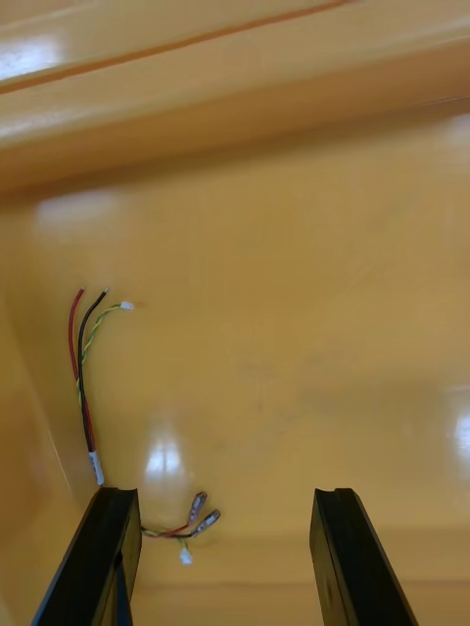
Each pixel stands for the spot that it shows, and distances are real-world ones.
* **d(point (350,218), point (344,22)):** 9 centimeters
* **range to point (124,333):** 21 centimeters
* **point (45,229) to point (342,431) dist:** 19 centimeters
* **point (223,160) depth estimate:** 17 centimeters
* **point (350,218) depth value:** 18 centimeters
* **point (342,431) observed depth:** 21 centimeters
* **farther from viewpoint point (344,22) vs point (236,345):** point (236,345)
